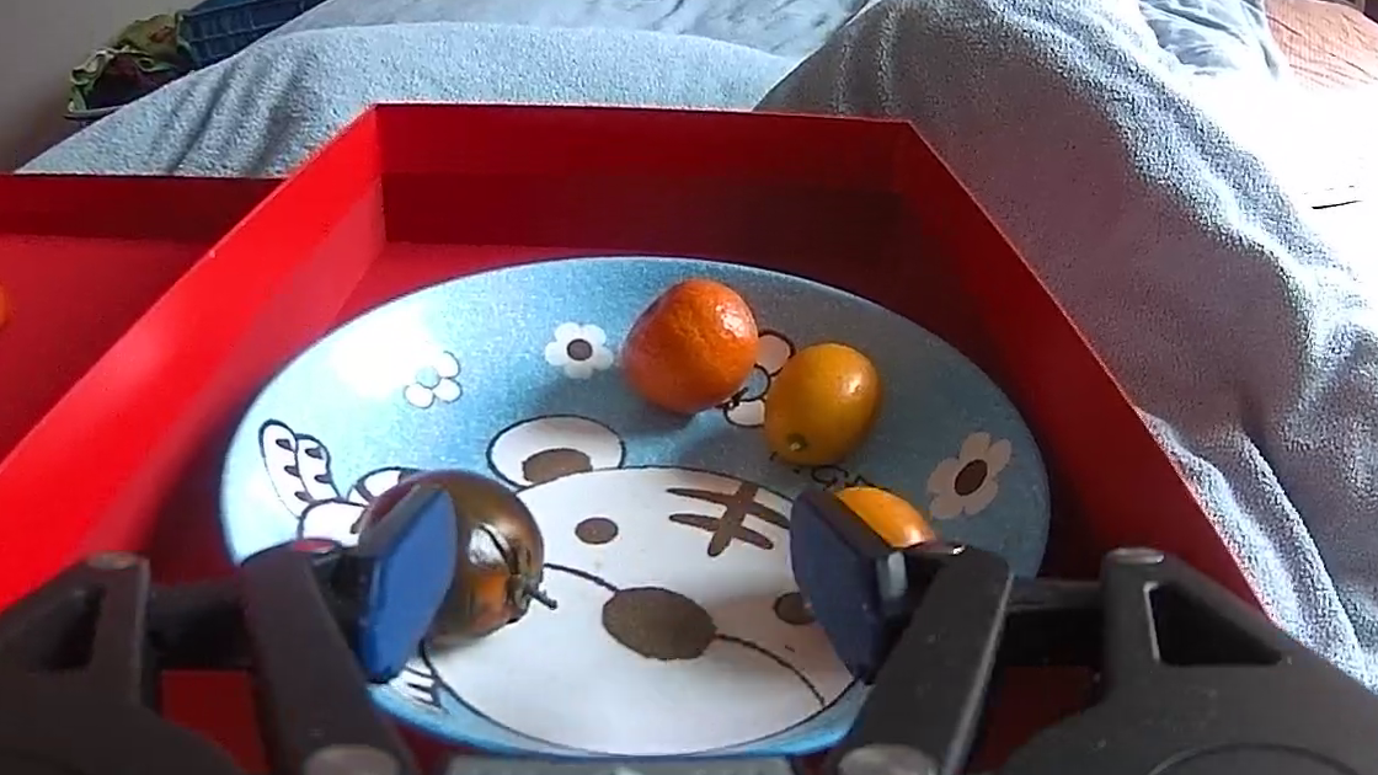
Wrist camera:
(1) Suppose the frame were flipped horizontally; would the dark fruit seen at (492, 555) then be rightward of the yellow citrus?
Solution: yes
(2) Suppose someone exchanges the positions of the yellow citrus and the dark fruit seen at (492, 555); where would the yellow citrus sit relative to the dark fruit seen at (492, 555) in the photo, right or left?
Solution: left
